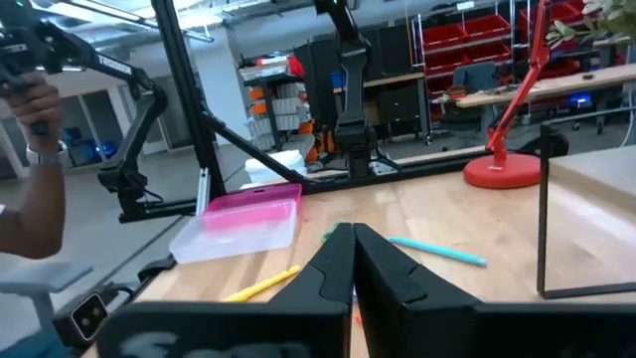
For someone behind the camera facing the same way, is the teal pen located at column 431, row 249 on their right-hand side? -> Yes
Which way in the image should the teal pen located at column 431, row 249 be dragged so it ends up nearer the yellow highlighter located at column 243, row 293, left or right? -> Left
